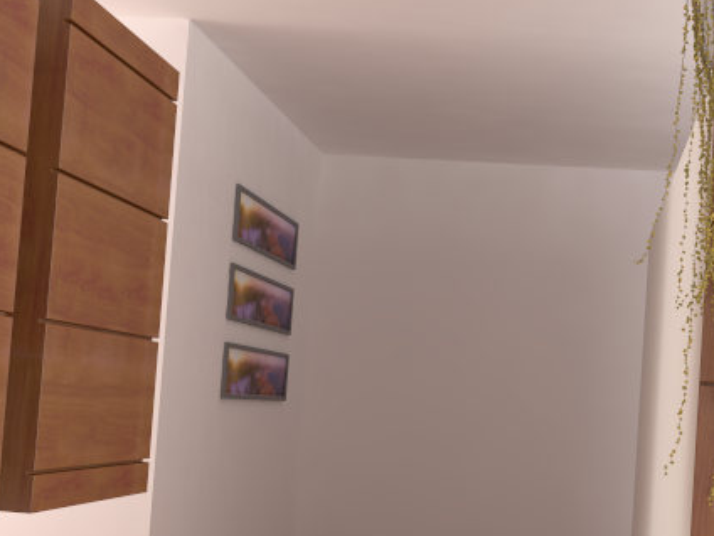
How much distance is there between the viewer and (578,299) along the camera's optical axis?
8.41 meters

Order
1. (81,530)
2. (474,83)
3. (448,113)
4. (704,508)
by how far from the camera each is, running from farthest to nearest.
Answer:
(448,113), (474,83), (81,530), (704,508)

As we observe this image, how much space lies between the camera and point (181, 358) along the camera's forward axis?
5.89 metres

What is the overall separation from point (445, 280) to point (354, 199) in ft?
2.32

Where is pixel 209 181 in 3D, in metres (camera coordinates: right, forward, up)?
(-0.60, 6.18, 0.36)

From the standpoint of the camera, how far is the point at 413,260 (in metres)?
8.56

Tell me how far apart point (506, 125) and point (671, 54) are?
175 centimetres

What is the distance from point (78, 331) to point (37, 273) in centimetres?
25

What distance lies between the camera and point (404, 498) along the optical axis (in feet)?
27.7

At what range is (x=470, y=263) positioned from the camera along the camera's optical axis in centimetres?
851

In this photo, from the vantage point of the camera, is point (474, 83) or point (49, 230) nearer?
point (49, 230)

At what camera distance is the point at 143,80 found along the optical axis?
399 cm

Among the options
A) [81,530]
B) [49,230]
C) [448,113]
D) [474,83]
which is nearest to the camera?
[49,230]

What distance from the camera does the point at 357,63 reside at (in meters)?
6.28

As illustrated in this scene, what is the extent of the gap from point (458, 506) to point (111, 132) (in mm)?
5082

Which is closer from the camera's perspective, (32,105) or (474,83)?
(32,105)

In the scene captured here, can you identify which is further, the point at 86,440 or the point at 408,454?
the point at 408,454

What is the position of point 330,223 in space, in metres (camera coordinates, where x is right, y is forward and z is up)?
(-0.15, 8.66, 0.26)

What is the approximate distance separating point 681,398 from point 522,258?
420 cm

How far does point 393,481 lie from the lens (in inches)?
333

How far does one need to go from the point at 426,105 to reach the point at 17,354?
3956 mm

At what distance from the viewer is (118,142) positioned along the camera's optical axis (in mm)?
3807

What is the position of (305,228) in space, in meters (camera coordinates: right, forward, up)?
(-0.28, 8.30, 0.22)
